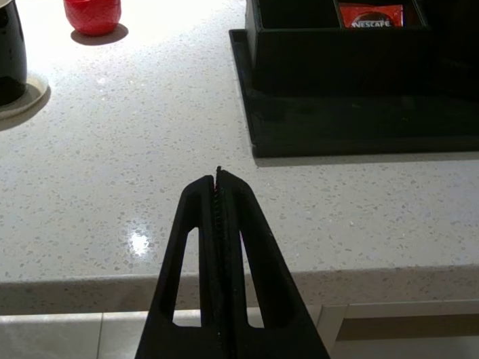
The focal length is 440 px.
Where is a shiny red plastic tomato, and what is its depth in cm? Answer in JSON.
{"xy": [92, 1], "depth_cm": 53.7}
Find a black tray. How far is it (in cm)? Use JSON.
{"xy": [300, 126], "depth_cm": 38.3}
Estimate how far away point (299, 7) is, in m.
0.446
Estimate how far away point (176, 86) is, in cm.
45.9
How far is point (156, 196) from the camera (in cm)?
33.2
